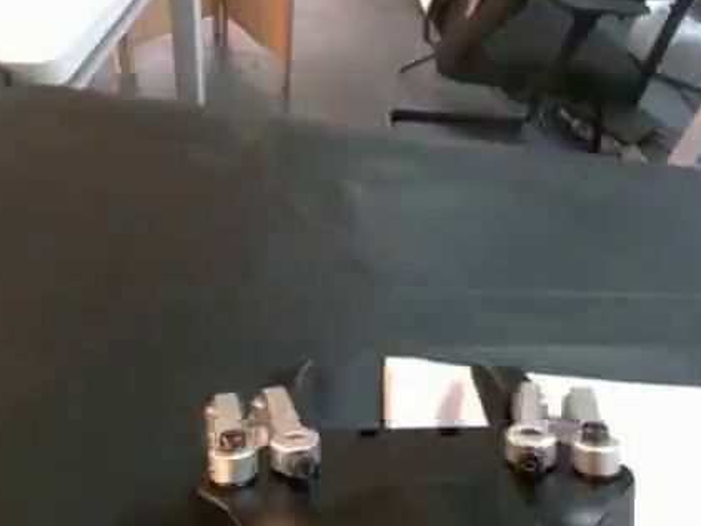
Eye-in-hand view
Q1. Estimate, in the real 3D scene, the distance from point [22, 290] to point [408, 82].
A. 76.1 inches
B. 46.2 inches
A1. A

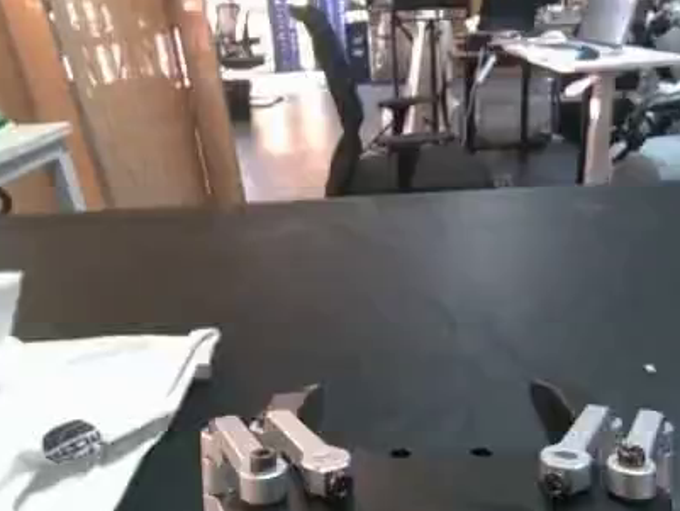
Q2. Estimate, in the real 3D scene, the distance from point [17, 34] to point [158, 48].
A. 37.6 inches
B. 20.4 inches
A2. B

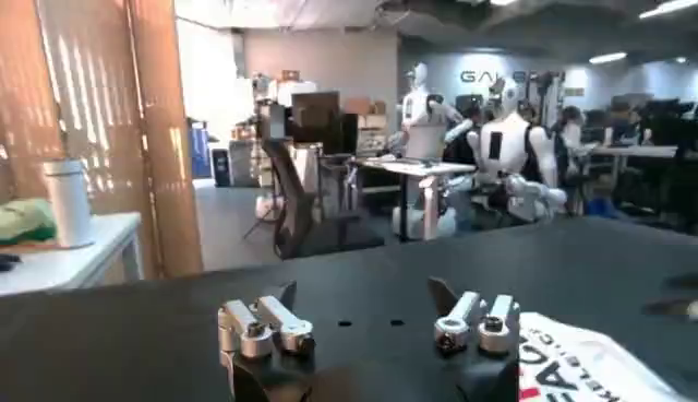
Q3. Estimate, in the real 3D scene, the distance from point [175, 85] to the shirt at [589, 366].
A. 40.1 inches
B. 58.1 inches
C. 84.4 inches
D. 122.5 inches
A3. C

